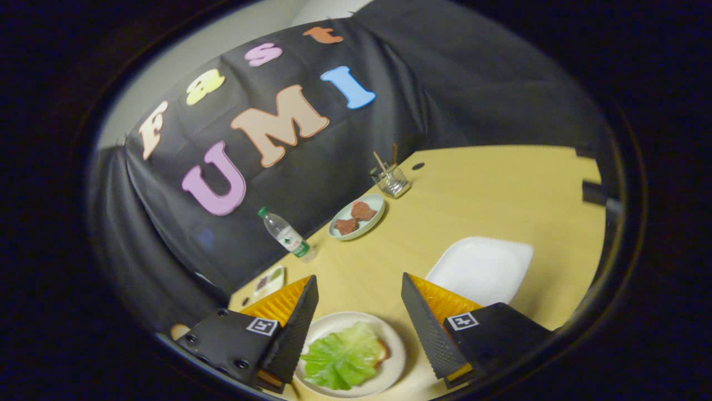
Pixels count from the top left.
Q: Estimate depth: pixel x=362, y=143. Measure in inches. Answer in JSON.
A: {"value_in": 32.0}
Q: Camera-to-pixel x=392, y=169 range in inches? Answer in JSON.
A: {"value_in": 20.6}
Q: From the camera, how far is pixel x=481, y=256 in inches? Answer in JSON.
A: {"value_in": 8.5}
